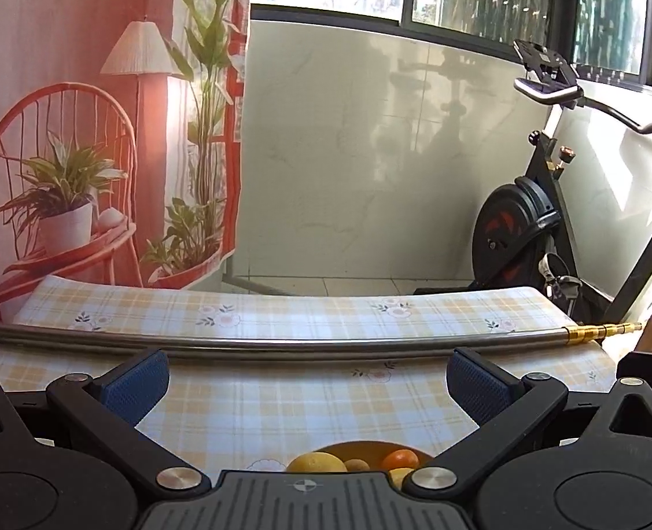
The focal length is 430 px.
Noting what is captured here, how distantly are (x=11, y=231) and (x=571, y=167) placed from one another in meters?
1.698

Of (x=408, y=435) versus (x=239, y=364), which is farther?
(x=239, y=364)

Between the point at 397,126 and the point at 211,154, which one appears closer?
the point at 211,154

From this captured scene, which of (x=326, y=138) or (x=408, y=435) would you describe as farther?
(x=326, y=138)

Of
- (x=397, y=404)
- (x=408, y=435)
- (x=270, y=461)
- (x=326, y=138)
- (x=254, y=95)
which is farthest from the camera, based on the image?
(x=326, y=138)

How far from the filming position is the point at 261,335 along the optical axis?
22.71 inches

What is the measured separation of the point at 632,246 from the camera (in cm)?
115.6

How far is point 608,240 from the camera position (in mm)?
1260

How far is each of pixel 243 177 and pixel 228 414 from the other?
3.828 feet

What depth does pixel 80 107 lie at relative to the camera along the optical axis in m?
0.682

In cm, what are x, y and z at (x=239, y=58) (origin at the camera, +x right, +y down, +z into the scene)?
(-25.2, -60.8, 115.7)

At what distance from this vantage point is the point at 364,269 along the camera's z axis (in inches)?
69.32

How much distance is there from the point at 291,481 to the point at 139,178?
977 mm

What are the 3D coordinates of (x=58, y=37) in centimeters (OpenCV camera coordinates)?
(-46.4, -39.5, 57.2)

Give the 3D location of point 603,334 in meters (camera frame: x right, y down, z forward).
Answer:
(0.471, 0.121, 0.621)

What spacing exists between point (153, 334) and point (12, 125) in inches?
16.91

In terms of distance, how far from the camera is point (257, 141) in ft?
4.744

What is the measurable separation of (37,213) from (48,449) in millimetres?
769

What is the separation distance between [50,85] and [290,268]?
118.3 cm

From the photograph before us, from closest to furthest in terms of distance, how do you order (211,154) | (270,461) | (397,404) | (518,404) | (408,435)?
1. (518,404)
2. (270,461)
3. (408,435)
4. (397,404)
5. (211,154)

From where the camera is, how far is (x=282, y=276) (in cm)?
169.2

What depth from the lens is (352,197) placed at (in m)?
1.617

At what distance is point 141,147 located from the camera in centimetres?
88.8
